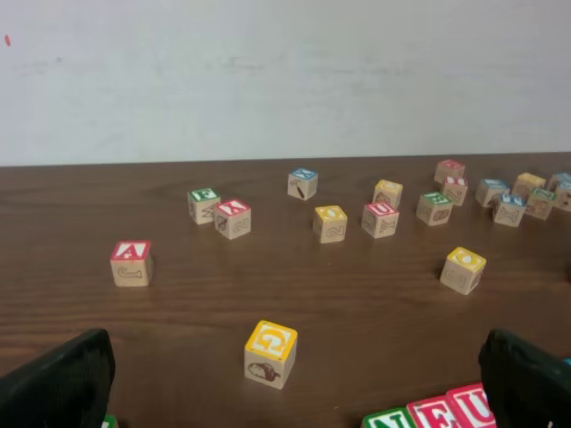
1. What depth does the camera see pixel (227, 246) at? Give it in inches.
It's about 16.5 inches away.
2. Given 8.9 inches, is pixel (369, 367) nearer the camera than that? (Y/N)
N
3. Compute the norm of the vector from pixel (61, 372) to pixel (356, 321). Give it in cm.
Straight line: 28.5 centimetres.
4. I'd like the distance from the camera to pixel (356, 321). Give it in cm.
33.3 centimetres from the camera.
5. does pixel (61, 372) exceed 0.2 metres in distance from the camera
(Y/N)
N
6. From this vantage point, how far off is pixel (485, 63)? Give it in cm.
Its depth is about 62.6 centimetres.
